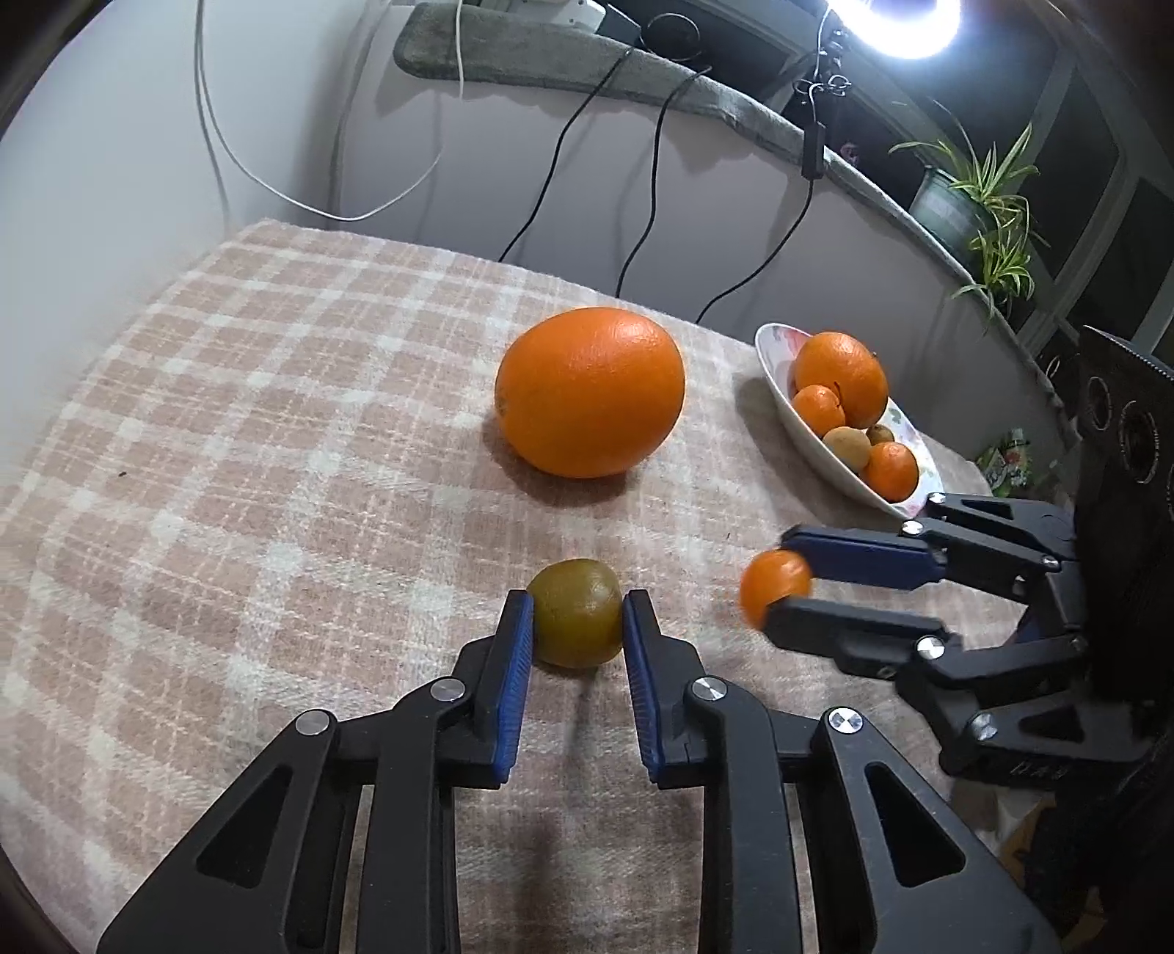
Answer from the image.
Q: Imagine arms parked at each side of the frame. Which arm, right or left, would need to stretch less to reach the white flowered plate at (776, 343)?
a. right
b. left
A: a
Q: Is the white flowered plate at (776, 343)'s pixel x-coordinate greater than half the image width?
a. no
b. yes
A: b
